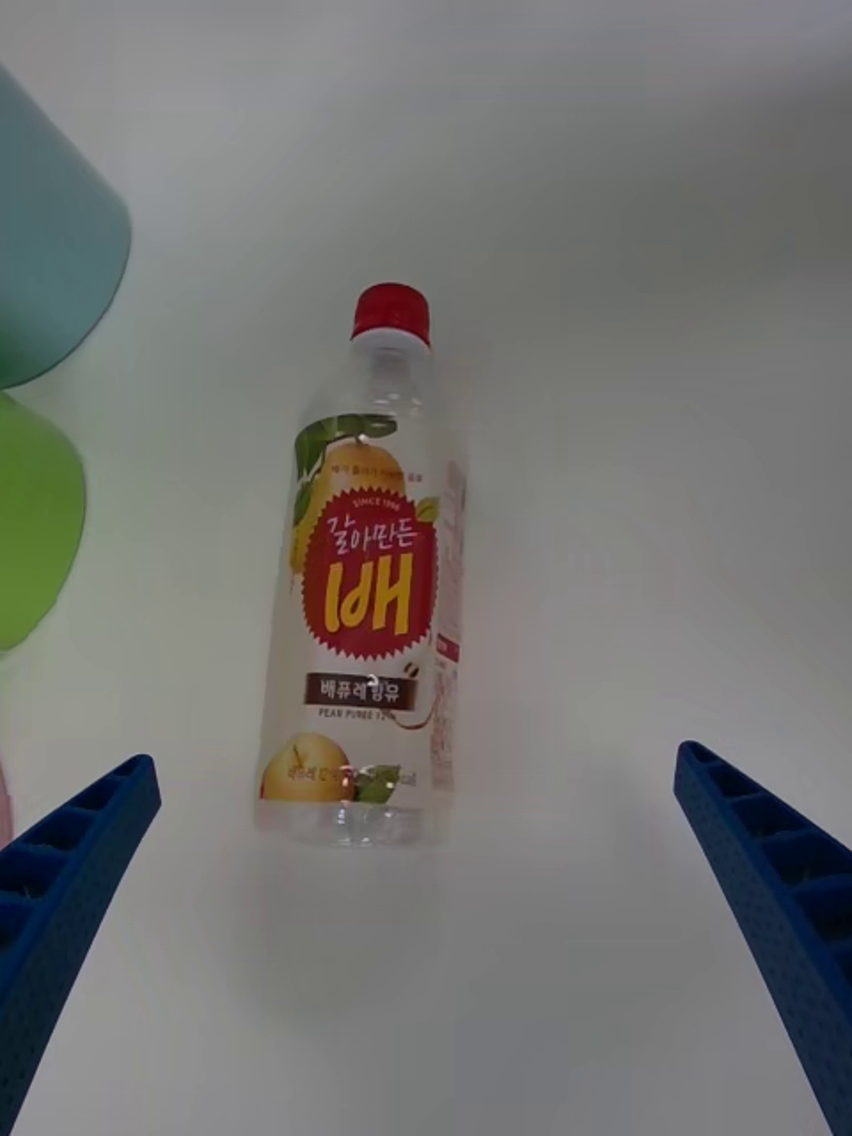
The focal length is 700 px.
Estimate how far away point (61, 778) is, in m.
0.327
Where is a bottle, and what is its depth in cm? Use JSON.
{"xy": [359, 712], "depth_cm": 21.8}
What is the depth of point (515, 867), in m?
0.241
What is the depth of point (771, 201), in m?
0.263
